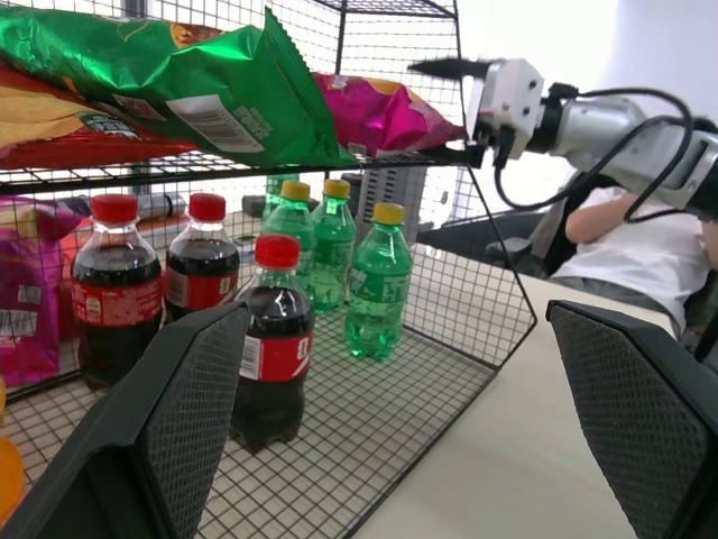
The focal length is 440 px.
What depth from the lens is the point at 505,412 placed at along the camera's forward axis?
1.311 ft

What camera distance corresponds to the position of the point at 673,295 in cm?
107.2

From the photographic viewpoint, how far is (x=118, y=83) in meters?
0.161

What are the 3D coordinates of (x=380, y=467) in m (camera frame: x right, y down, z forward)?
(0.016, 0.142, 0.322)

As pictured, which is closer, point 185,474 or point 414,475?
point 185,474

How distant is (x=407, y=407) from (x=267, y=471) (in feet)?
0.455

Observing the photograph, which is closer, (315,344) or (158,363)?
(158,363)

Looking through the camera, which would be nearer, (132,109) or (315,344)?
(132,109)

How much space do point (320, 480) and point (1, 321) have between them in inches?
10.93

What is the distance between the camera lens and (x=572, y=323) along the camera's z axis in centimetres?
9.4

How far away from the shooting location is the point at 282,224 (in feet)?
1.468

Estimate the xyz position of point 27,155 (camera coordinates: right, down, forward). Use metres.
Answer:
(-0.112, -0.040, 0.146)

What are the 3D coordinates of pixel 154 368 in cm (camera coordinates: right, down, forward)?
(-3.1, 1.5, 6.7)

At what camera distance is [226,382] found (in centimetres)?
8.7

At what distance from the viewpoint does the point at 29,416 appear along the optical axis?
0.316 m

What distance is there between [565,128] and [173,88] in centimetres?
31.9

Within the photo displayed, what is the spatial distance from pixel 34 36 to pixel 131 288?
18.5 cm

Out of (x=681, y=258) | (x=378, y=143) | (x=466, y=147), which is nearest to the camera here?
(x=378, y=143)

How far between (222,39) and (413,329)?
0.412 metres

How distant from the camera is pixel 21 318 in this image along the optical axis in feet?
1.131

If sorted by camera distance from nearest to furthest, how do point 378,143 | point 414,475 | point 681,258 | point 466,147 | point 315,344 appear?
point 378,143
point 414,475
point 466,147
point 315,344
point 681,258

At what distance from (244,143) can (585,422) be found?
180 millimetres

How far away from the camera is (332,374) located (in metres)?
0.424
